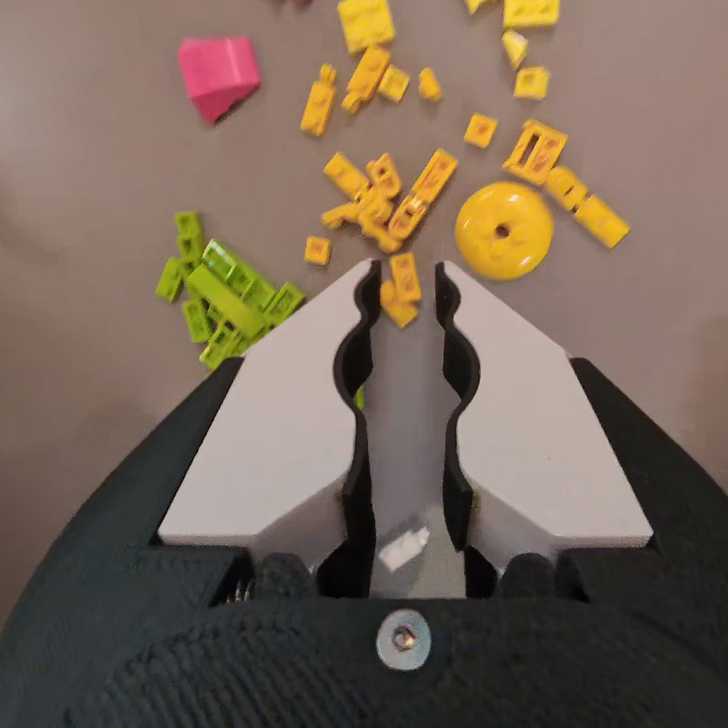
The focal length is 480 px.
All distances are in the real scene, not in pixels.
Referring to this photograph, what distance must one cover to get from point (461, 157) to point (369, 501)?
0.131m

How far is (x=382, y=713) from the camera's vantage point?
49mm

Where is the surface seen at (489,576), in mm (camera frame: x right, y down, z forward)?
(48, 77, 184)

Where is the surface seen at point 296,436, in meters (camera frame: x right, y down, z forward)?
(-0.010, 0.011, 0.082)

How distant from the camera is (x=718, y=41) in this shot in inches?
4.72

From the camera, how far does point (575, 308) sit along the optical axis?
152mm

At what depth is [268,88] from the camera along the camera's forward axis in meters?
0.166

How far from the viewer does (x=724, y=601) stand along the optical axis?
0.186 feet

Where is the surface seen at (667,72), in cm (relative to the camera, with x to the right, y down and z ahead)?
(9.2, -8.8, 12.6)

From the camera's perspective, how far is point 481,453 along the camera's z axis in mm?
76

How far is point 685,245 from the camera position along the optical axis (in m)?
0.137

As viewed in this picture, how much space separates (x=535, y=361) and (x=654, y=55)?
0.366ft

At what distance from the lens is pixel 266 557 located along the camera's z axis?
0.069 metres

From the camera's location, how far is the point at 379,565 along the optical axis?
0.201 m
